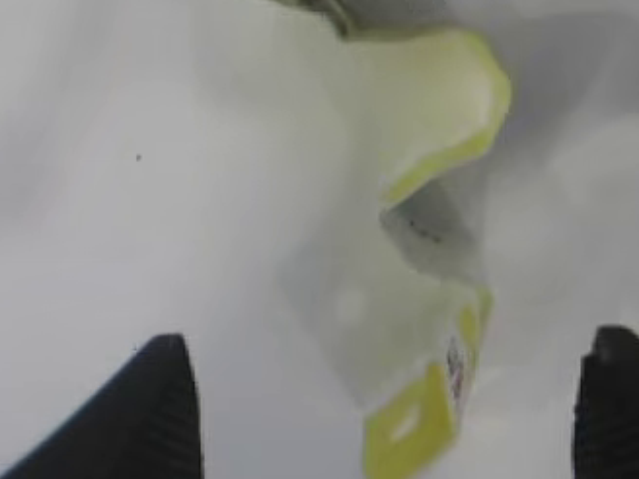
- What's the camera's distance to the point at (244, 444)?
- 8.1 in.
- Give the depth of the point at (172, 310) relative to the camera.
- 8.0 in.
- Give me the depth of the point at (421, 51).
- 6.2 in.
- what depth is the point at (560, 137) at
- 7.3 in.
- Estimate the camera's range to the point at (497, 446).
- 7.8 in.
